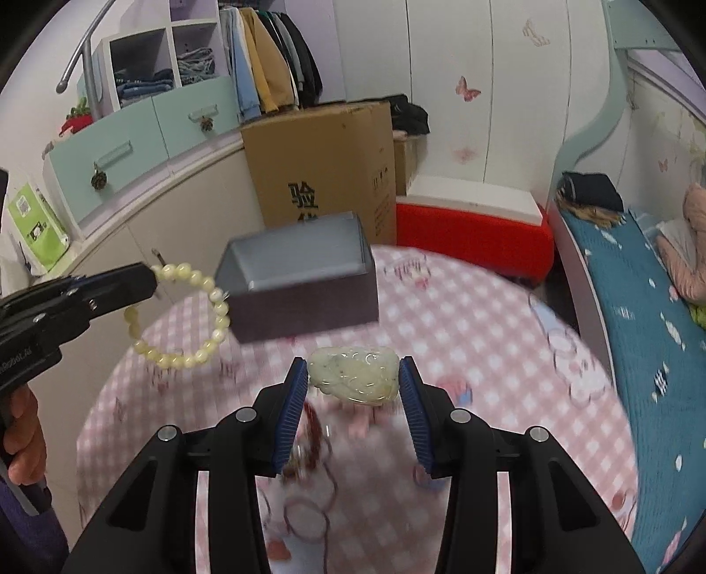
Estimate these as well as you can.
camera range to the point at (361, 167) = 29 inches
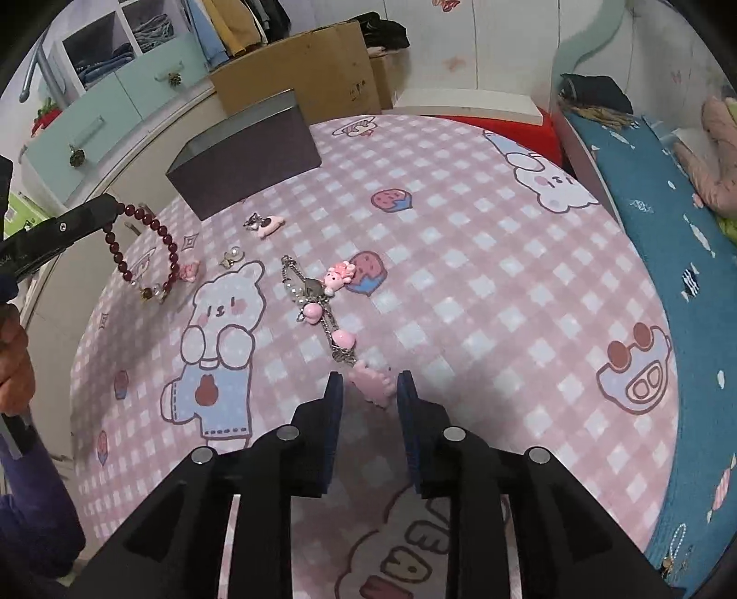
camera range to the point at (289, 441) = 3 inches
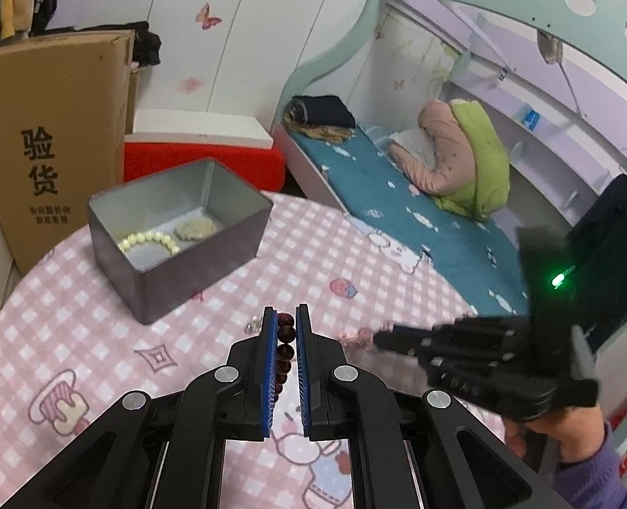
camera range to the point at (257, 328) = 10 inches
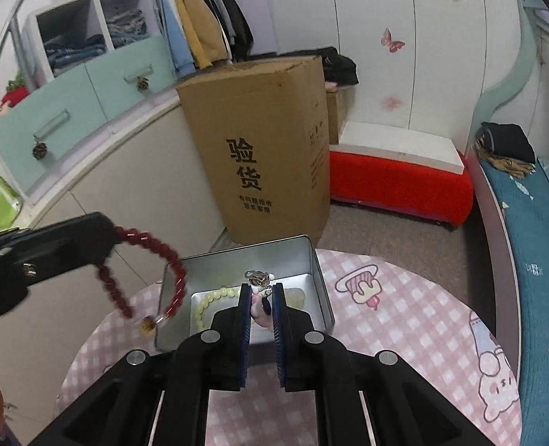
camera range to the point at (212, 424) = 6 inches
